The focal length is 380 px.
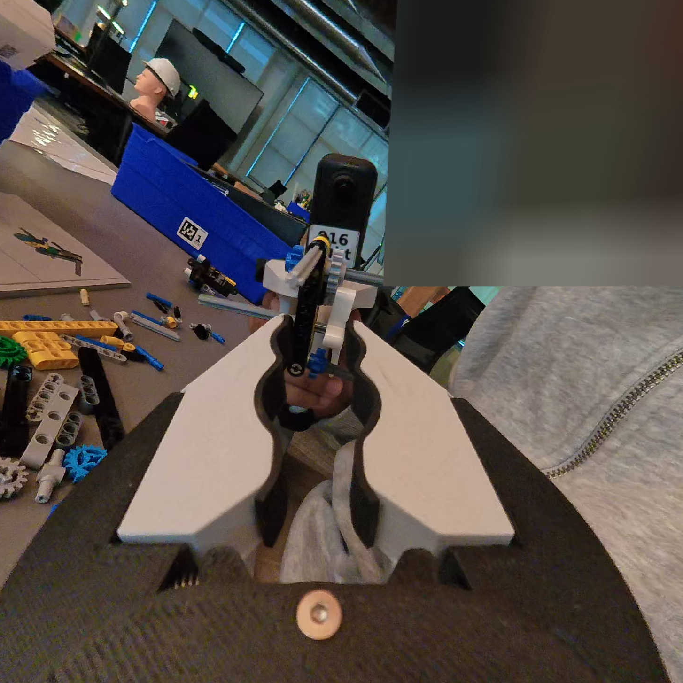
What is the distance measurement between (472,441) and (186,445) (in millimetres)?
61

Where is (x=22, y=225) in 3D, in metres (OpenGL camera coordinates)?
(-0.261, 0.093, -0.301)

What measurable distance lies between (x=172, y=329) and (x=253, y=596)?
32.3 cm

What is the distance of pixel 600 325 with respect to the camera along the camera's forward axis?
0.697 feet

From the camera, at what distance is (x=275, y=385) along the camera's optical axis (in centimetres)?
10.1

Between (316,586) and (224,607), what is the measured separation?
1.3 cm

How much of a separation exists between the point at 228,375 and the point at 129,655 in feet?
0.208

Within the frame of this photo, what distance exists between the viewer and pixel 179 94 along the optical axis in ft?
9.876

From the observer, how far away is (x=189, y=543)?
0.060 m

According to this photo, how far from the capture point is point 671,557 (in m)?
0.140

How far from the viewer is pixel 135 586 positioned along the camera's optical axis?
5.3 centimetres

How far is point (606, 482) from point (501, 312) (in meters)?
0.159

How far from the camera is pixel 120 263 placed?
0.374m

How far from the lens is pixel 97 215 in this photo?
1.454 feet

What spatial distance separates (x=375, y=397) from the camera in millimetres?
97

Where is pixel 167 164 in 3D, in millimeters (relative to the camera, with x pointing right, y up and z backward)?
(-246, 243, -530)

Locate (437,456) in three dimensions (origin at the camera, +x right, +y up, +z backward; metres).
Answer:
(0.019, -0.024, -0.078)
